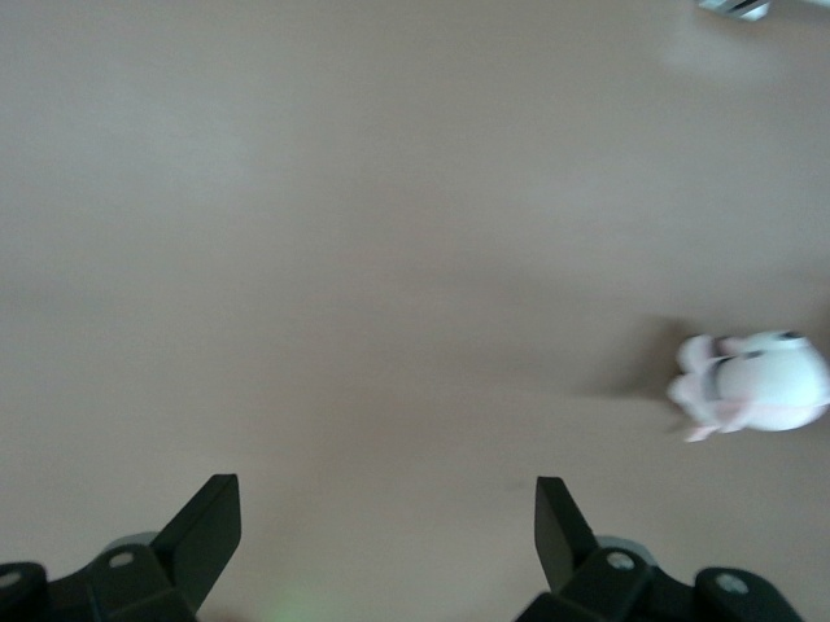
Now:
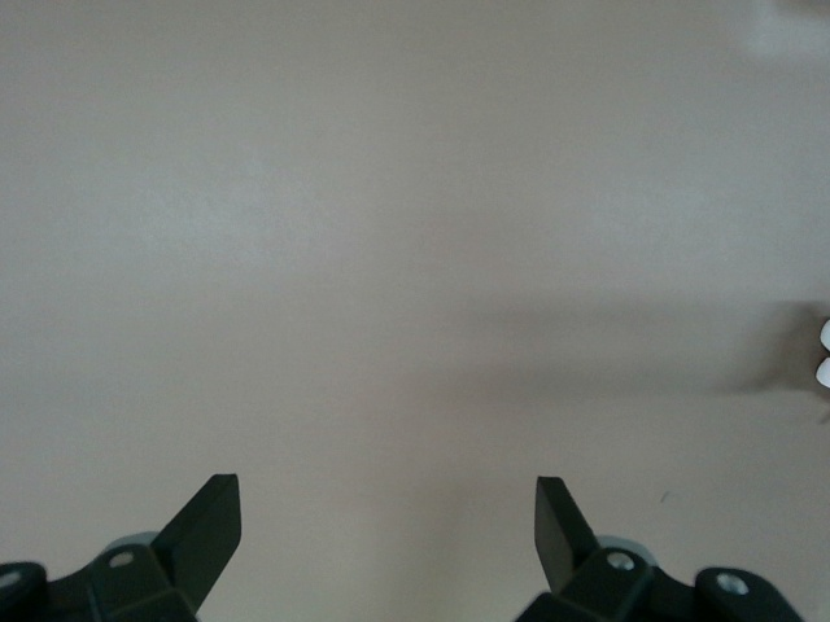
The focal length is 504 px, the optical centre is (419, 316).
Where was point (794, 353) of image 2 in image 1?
[655, 364]
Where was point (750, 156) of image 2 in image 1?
[645, 165]
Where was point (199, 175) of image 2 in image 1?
[48, 86]
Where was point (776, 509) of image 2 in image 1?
[614, 507]
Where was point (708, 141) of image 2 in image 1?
[607, 144]
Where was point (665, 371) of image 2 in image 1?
[532, 366]
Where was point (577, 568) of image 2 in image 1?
on the gripper
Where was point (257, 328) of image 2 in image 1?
[107, 267]
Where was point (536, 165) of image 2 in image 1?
[429, 138]
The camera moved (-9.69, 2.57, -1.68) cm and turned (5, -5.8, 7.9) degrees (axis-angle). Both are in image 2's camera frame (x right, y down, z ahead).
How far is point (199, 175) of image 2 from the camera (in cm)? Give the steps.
In image 1: (48, 86)
Lens distortion: small
Without the rotation = (48, 86) rotated by (-5, 5.8, -7.9) degrees = (109, 194)
Disparity in x = 109 - 199 = -90 px
Pixels from centre = 109 - 419 = -310 px
Depth = (focal length * move right - pixels from centre * move ahead) / disparity = (504 * (-9.69) - (-310) * (-1.68)) / (-90) = (-4883.76 - 520.8) / (-90) = -5404.56 / (-90) = 60.1 cm
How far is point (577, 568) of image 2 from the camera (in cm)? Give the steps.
In image 1: it moves with the camera, so can't triangulate
Depth by eye ~ 11.4 cm
